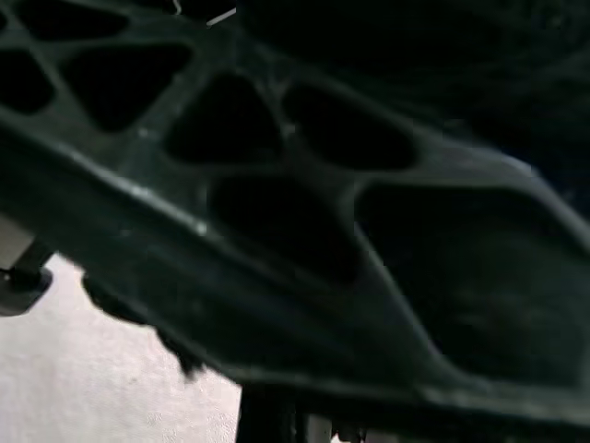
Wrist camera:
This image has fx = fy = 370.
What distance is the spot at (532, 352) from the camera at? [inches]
Roughly 1.6 inches.

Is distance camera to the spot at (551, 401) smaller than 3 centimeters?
No.

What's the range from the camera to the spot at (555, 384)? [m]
Roughly 0.046 meters.

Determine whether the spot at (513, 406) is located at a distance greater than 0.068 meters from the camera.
No.

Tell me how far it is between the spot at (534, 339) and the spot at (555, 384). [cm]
Roughly 1.0 centimeters.

